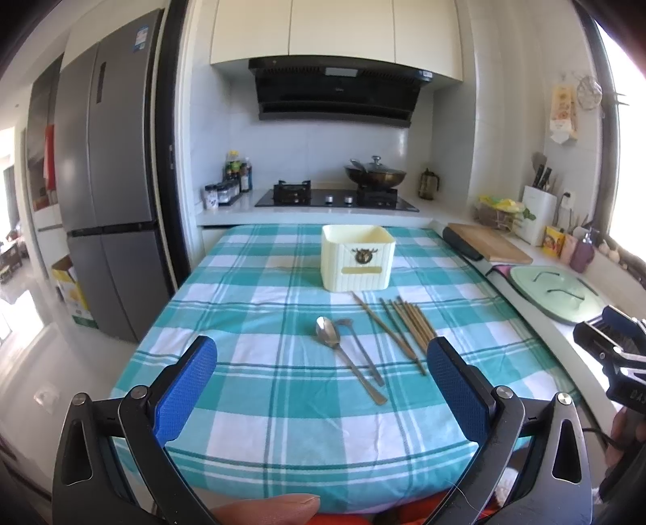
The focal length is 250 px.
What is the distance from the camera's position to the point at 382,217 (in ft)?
3.226

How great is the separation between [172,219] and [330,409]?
3.064 feet

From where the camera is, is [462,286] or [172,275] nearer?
[462,286]

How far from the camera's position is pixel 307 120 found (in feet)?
4.239

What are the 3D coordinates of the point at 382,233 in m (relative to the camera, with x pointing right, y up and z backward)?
(0.157, 0.087, -0.619)

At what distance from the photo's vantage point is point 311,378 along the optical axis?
361 millimetres

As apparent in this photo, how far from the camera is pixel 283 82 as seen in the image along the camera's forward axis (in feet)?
3.325

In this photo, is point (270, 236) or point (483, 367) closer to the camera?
point (483, 367)

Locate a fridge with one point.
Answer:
(109,194)

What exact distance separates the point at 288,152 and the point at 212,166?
487mm

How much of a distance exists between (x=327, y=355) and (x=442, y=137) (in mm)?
1390

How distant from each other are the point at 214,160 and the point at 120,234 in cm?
60.7

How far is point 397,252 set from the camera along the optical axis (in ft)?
2.611

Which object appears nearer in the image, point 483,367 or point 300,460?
point 300,460

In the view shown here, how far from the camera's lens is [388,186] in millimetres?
1141

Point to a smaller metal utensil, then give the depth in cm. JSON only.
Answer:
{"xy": [359, 347], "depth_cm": 42.4}

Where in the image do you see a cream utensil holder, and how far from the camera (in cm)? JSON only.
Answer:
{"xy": [357, 263], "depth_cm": 54.8}

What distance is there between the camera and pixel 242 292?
0.564 metres

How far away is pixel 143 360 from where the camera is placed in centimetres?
34.7

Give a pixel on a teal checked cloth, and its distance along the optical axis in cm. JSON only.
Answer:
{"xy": [258, 323], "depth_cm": 47.2}

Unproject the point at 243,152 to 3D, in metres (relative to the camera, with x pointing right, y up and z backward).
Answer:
(-0.468, 0.697, -1.356)
